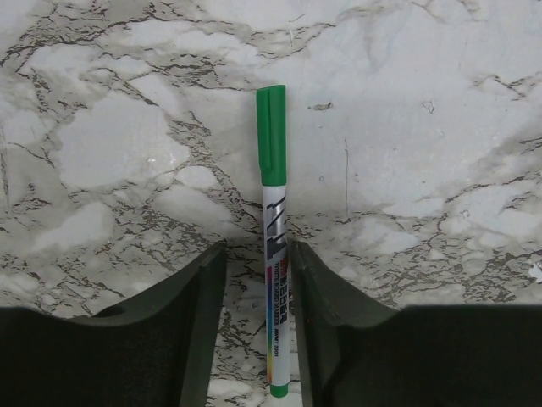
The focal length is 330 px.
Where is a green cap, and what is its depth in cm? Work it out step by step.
Position in the image: (269, 97)
Edges: (270, 87), (272, 185)
Size in pixels = √((272 - 270)² + (185 - 87)²) = 98 px
True size ≈ 3.9 cm
Distance = focal length · true size / size in pixels = 330 · 3.9 / 98 = 13.1 cm
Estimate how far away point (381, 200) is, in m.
0.149
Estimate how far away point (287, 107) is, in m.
0.143
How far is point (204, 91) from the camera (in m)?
0.142
